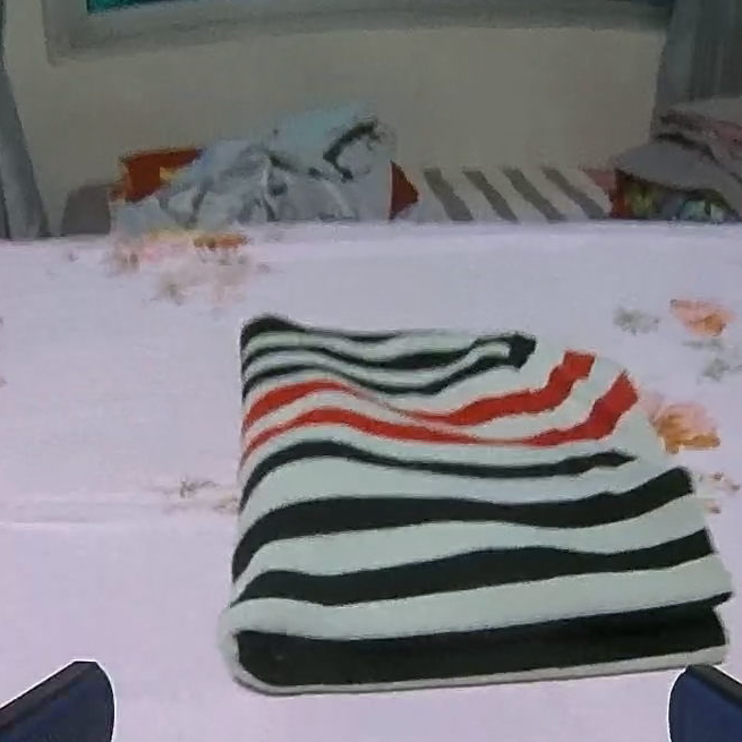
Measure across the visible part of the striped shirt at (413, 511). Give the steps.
Real span ≈ 23.6 cm
Endpoints: (241, 501), (705, 530)
Apparent span = sqrt((705 - 241)^2 + (530 - 501)^2) = 465 px
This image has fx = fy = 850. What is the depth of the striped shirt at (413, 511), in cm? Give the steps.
Distance from the camera = focal length * real span / apparent span = 850 * 23.6 / 465 = 43.1 cm
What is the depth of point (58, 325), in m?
0.628
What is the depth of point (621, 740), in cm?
31.3
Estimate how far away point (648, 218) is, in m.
1.639
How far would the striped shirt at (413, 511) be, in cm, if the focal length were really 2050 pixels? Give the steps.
Distance from the camera = focal length * real span / apparent span = 2050 * 23.6 / 465 = 104.0 cm
